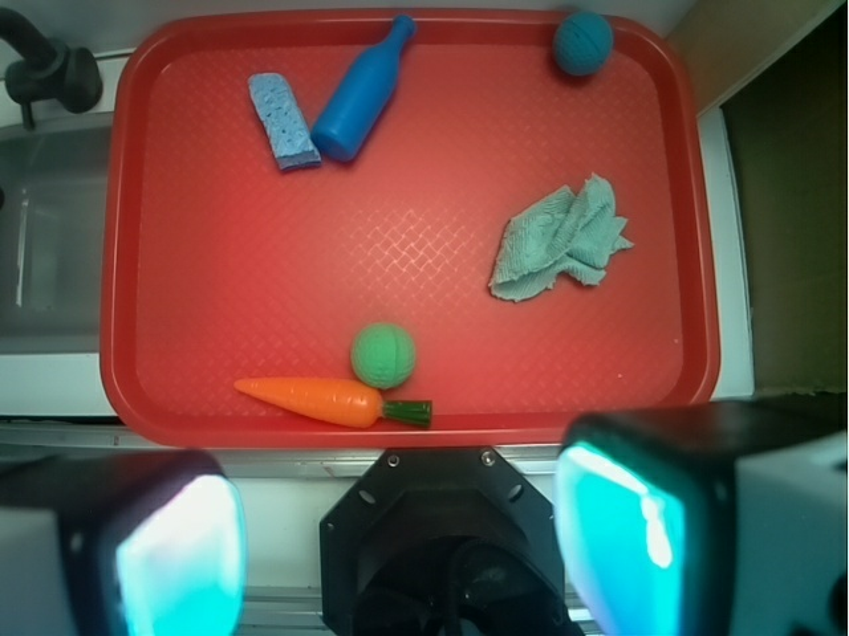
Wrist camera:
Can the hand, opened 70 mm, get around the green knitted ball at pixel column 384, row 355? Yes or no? yes
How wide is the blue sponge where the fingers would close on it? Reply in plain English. To fit around the blue sponge, the fingers should spread 27 mm.
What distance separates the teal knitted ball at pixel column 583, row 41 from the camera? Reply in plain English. The image puts the teal knitted ball at pixel column 583, row 41 at a depth of 285 mm.
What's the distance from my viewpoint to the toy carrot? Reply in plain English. Relative to the camera, the toy carrot sits at a depth of 272 mm.
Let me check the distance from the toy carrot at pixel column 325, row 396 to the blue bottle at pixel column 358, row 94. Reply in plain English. The 3D distance between the toy carrot and the blue bottle comes to 197 mm.
